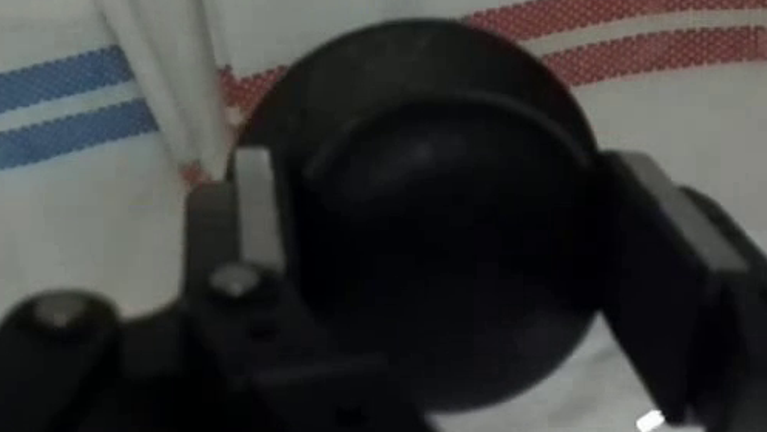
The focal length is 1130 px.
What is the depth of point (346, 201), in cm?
15.4
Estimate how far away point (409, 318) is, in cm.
15.6
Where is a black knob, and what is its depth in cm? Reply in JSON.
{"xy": [425, 216], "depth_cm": 15.4}
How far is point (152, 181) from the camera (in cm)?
31.2
